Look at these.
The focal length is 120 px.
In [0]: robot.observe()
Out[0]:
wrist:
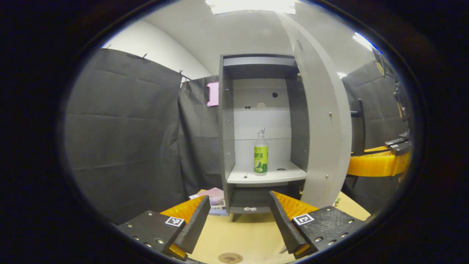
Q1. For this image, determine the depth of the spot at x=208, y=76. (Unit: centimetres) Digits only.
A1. 124.4

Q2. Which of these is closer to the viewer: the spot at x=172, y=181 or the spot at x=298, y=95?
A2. spot at x=298, y=95

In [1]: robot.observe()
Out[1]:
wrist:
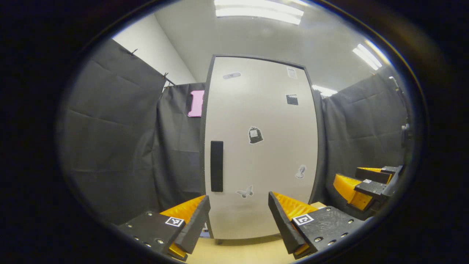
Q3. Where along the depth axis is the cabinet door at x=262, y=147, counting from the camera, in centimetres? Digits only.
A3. 30.6

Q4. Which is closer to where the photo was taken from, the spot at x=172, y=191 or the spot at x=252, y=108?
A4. spot at x=252, y=108

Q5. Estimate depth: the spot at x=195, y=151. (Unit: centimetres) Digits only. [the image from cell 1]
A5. 95.0

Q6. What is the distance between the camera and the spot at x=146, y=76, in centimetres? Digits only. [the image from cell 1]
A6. 75.7

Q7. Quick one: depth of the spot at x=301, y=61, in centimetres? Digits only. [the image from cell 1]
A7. 151.7

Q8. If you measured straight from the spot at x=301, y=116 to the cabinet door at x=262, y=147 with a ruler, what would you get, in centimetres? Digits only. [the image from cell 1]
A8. 17.7

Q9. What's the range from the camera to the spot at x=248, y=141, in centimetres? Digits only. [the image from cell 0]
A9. 75.9

